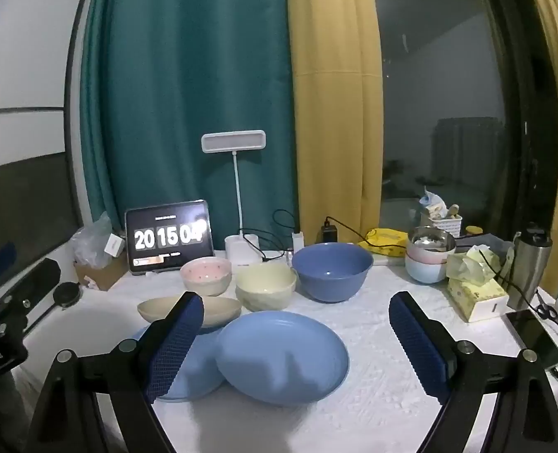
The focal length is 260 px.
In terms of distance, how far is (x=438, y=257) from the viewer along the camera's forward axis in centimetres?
44.2

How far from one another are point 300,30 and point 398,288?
0.651 m

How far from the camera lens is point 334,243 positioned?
1.875ft

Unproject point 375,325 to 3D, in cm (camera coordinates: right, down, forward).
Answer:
(17.1, 17.9, 41.0)

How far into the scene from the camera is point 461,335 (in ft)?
1.073

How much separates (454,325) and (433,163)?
0.778 m

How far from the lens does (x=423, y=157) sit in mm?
884

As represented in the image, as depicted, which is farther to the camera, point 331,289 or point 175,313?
point 331,289

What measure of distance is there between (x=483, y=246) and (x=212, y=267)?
2.058 ft

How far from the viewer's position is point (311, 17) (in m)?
0.445

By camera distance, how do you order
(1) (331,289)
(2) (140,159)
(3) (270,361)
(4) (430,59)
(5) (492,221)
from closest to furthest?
(3) (270,361) → (1) (331,289) → (2) (140,159) → (4) (430,59) → (5) (492,221)

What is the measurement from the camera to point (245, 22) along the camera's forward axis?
0.516m

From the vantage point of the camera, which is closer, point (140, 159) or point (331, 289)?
point (331, 289)

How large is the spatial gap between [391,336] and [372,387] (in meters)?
0.117

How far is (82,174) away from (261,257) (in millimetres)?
604

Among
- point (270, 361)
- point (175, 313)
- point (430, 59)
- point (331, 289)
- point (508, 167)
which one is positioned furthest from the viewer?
point (508, 167)

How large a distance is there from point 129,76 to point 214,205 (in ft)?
1.558

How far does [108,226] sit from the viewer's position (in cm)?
57.7

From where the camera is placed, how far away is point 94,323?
412mm

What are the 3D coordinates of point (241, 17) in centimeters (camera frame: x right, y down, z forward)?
(-11.3, -55.9, 50.8)

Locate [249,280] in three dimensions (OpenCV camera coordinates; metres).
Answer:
(-0.062, 0.114, 0.525)

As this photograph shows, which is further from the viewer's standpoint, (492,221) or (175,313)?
(492,221)

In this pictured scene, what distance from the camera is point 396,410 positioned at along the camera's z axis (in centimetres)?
23.8
